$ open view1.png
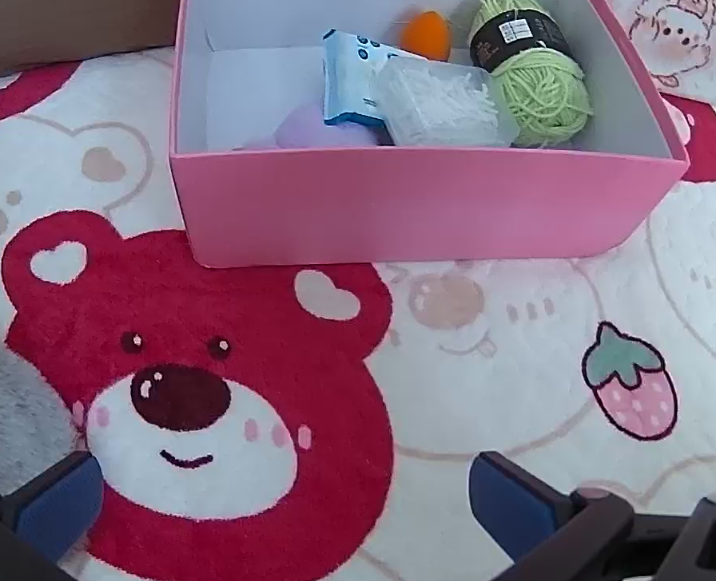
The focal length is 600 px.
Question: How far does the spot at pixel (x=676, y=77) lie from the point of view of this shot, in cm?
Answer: 47.7 centimetres.

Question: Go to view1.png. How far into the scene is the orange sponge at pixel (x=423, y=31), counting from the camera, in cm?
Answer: 41.8 centimetres.

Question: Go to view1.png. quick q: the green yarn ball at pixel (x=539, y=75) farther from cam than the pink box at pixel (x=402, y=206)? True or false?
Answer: True.

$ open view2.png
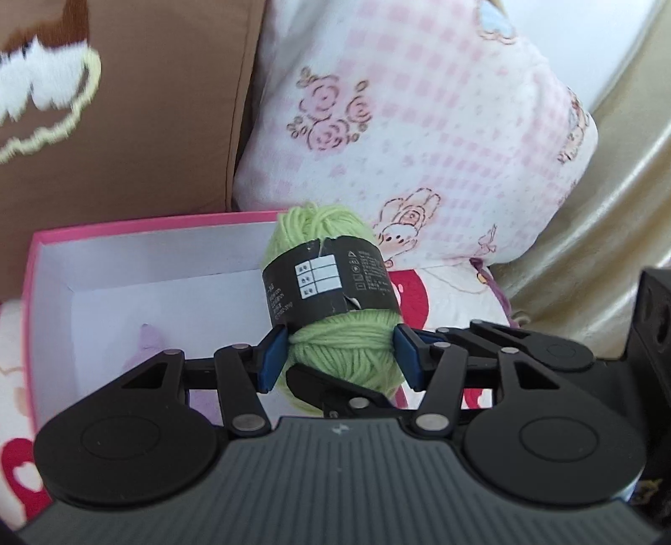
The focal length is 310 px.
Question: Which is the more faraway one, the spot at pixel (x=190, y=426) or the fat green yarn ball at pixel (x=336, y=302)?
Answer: The fat green yarn ball at pixel (x=336, y=302).

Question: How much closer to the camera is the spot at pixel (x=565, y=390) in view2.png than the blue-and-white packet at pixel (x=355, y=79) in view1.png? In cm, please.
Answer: 30.9 centimetres.

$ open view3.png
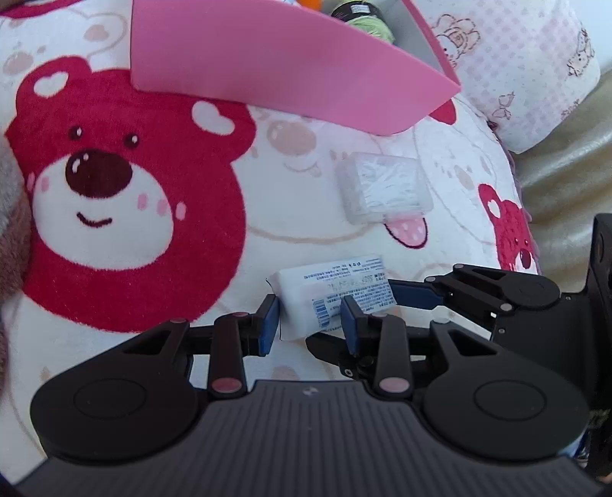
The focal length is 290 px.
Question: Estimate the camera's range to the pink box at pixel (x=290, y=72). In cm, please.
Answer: 20.1 centimetres.

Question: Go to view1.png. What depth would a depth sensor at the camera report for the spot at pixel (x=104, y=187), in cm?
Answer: 37.4 centimetres.

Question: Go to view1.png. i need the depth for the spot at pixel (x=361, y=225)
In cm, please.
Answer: 33.2 centimetres.

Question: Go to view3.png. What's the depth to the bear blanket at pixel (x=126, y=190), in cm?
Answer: 16.7 centimetres.

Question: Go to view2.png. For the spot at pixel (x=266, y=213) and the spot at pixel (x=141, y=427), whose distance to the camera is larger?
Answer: The spot at pixel (x=266, y=213).

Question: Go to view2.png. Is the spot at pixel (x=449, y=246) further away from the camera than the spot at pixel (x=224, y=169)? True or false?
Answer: True.

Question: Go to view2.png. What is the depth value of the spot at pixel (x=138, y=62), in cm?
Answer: 15.0 centimetres.

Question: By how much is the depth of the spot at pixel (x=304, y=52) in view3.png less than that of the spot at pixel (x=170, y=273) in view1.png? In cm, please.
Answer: 16.9 centimetres.

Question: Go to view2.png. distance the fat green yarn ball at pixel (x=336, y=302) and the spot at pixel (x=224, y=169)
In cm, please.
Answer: 18.9 centimetres.

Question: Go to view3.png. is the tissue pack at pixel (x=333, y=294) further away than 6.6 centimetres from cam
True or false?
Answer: True.

